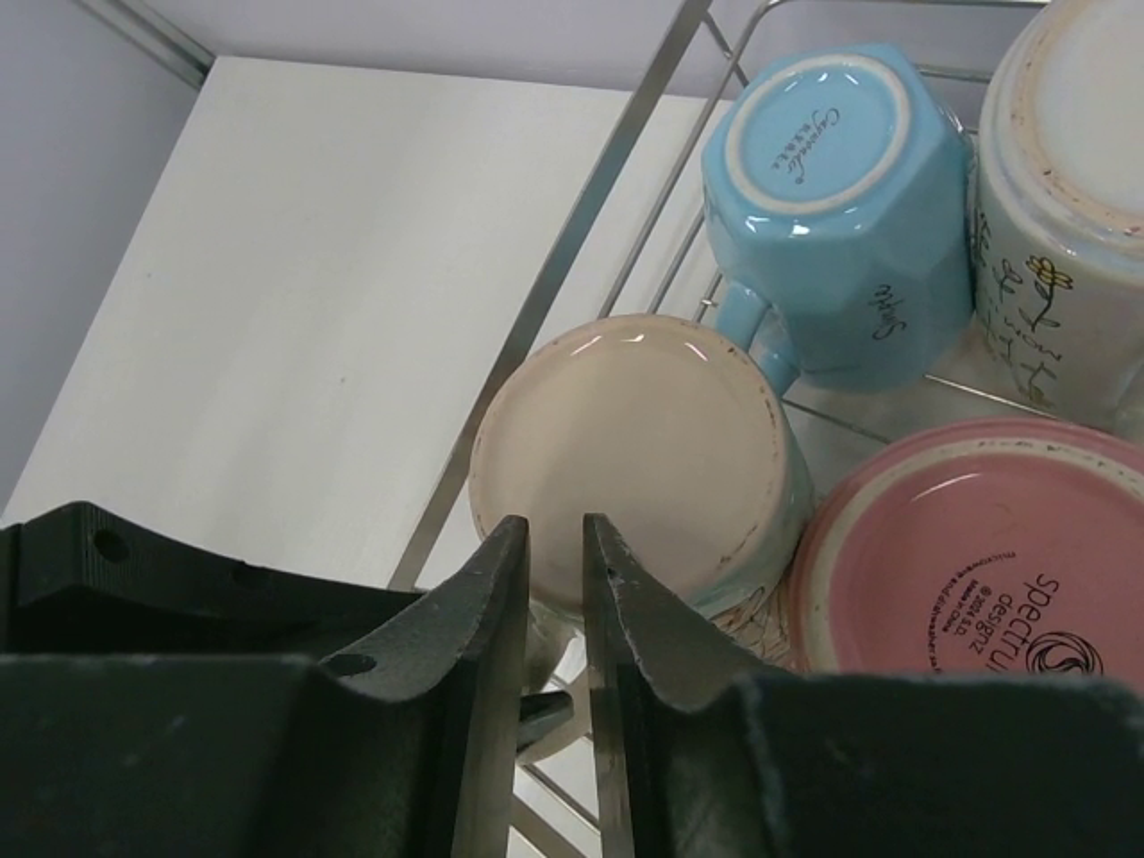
Prompt: Assuming x increases rightward, does the white mug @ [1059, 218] have a smaller x-coordinate than the image's centre pixel?
Response: no

Prompt: If someone who confuses left with right were asked to point at the object on the left here, which would they point at, the white mug or the light blue cup?
Response: the white mug

Prompt: For someone looking through this camera's viewfinder, is the light blue cup on their left or right?
Response: right

